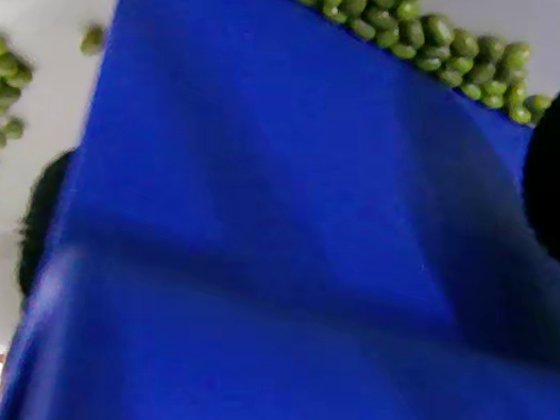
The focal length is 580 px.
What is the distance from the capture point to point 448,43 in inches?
4.43

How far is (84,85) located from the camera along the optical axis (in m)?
0.144

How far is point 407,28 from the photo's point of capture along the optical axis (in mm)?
108

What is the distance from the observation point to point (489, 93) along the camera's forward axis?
0.394ft

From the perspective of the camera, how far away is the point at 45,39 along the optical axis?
13.1 centimetres

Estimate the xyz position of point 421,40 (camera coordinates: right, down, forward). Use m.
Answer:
(0.028, -0.033, 0.110)

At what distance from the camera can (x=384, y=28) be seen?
0.356 ft

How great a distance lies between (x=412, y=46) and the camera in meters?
0.111

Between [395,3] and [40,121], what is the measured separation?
0.329ft

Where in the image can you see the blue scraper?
[274, 239]

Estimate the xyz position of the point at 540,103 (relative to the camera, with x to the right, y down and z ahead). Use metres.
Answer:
(0.059, -0.024, 0.124)

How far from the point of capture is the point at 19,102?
154 millimetres
